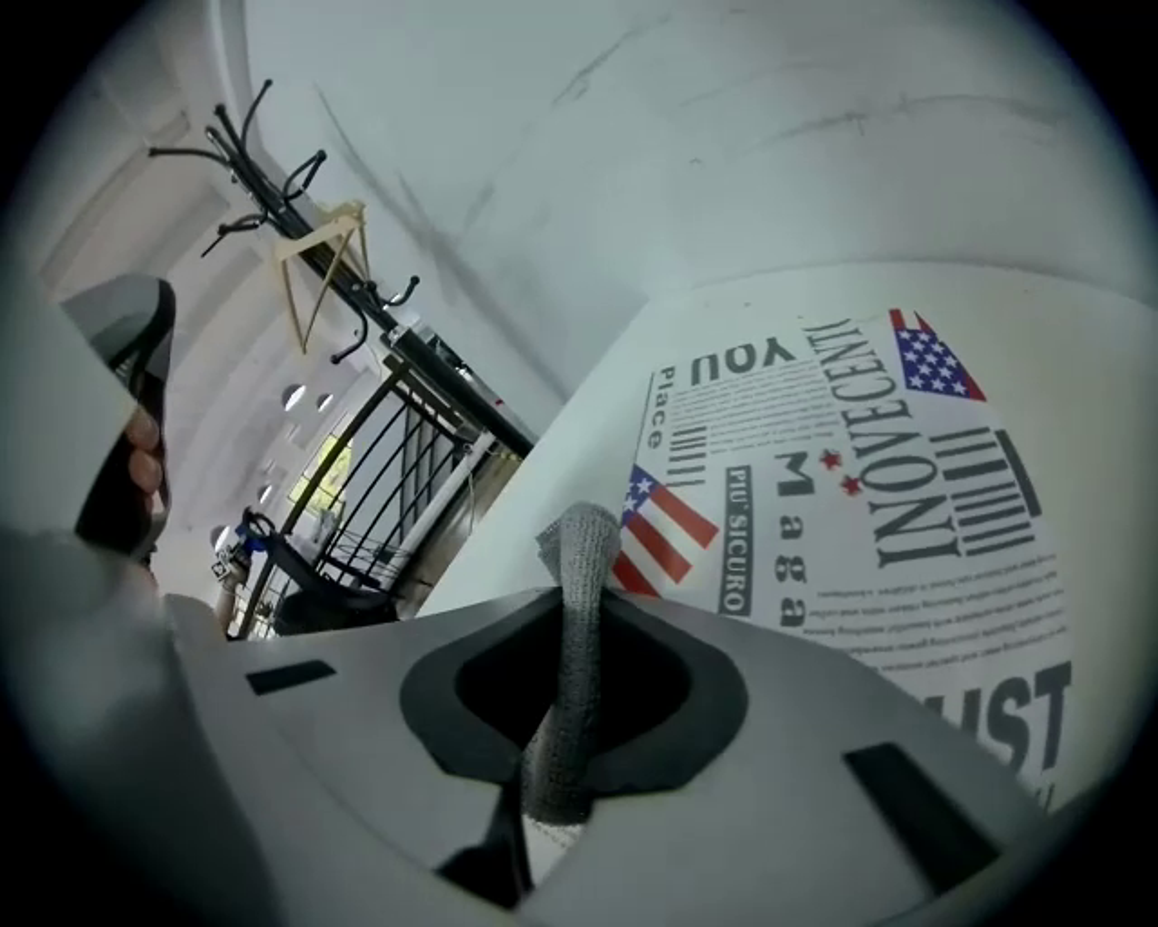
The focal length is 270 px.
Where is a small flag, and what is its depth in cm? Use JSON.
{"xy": [664, 533], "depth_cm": 10.9}
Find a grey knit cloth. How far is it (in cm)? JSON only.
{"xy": [576, 545], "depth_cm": 10.4}
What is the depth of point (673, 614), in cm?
7.9
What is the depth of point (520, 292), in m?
0.503
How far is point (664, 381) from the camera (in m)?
0.171
